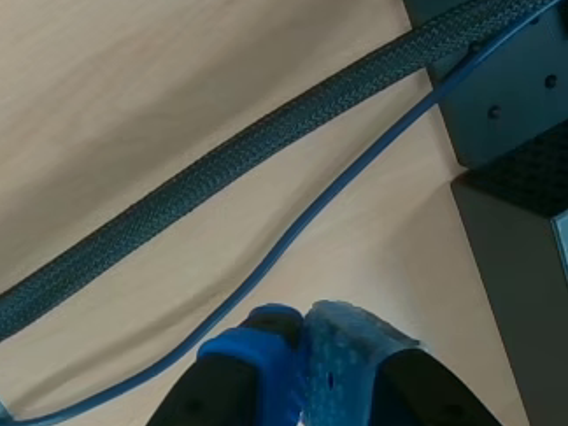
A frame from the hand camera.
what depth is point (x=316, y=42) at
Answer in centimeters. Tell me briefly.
Point (x=316, y=42) is at a depth of 30.1cm.
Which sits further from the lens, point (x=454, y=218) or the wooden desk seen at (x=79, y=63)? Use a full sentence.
Of the wooden desk seen at (x=79, y=63) and point (x=454, y=218), the one with the larger depth is point (x=454, y=218).
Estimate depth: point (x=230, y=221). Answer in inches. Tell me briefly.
The distance between the lens and point (x=230, y=221) is 12.1in.
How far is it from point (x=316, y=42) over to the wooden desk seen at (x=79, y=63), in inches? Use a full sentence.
Between point (x=316, y=42) and the wooden desk seen at (x=79, y=63), the distance is 3.8in.
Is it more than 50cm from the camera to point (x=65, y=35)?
No
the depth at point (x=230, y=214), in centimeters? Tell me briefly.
In this image, the depth of point (x=230, y=214) is roughly 30.7cm.
